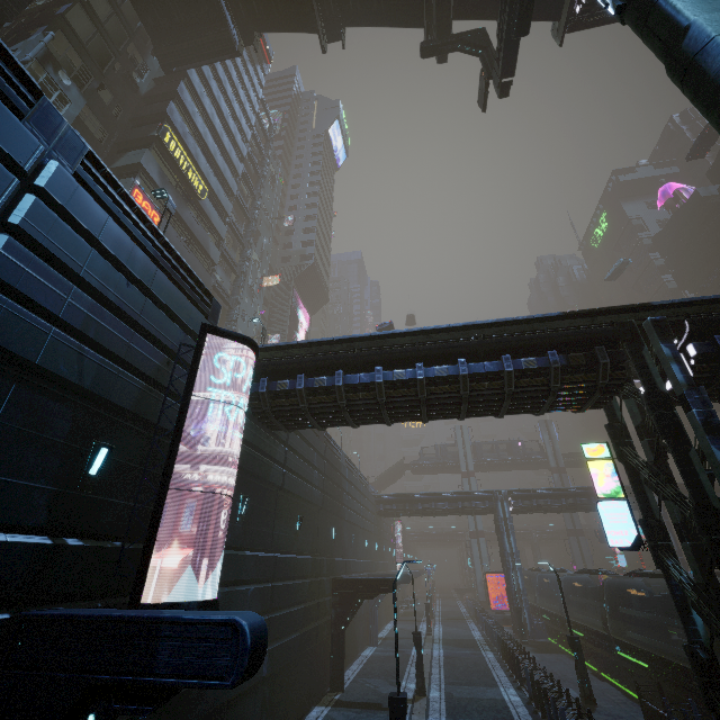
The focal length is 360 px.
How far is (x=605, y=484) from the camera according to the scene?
11500 mm

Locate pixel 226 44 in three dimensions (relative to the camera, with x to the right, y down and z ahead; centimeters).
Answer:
(-944, -2234, 2548)

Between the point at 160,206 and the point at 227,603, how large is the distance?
24.1 metres

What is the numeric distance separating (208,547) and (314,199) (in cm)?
6094

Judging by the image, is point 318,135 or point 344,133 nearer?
point 318,135

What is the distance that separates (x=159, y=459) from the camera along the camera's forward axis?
8500 mm

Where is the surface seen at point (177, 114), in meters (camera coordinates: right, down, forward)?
(-13.41, -18.03, 26.41)

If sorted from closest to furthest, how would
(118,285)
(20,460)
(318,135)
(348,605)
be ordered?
1. (20,460)
2. (118,285)
3. (348,605)
4. (318,135)

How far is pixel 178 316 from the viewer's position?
30.8 feet

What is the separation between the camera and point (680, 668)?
1387 centimetres

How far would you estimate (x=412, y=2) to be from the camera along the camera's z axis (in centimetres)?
2009

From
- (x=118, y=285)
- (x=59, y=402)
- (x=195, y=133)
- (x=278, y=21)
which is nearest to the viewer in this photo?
(x=59, y=402)

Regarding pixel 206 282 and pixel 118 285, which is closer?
pixel 118 285

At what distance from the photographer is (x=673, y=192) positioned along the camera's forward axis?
6228 centimetres

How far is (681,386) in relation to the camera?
9859 mm

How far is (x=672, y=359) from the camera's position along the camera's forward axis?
1027 centimetres

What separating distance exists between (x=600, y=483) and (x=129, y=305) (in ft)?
46.6

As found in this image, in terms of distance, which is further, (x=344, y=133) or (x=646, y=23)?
(x=344, y=133)

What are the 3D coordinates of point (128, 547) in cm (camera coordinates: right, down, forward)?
(-451, 365, 702)

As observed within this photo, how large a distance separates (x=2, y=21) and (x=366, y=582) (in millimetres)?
34397

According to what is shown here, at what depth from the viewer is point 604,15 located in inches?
714

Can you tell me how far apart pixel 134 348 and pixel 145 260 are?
2150 millimetres

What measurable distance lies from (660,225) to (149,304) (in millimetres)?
101303
